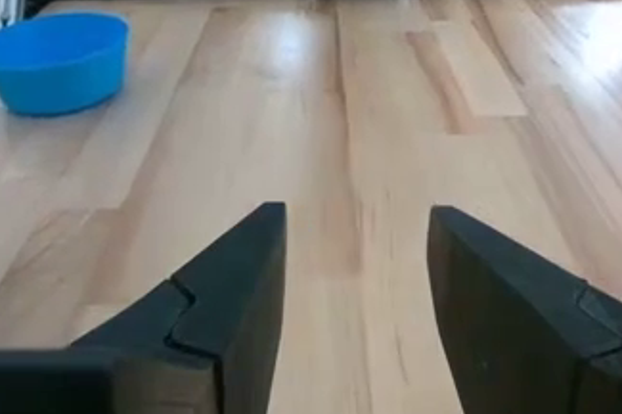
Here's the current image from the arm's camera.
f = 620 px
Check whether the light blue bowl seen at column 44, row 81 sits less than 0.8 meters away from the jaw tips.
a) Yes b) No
a) Yes

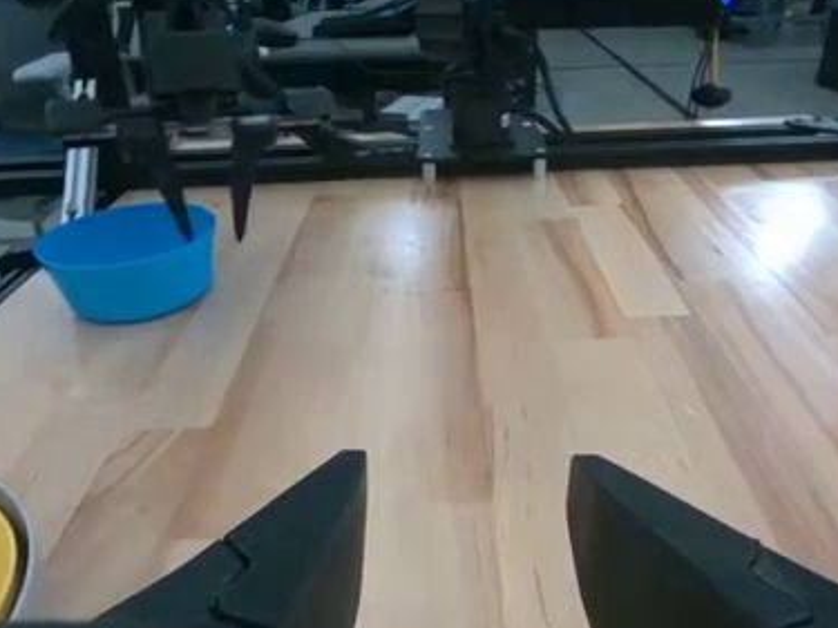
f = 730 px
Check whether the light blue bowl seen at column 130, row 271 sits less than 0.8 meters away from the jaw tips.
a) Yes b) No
a) Yes

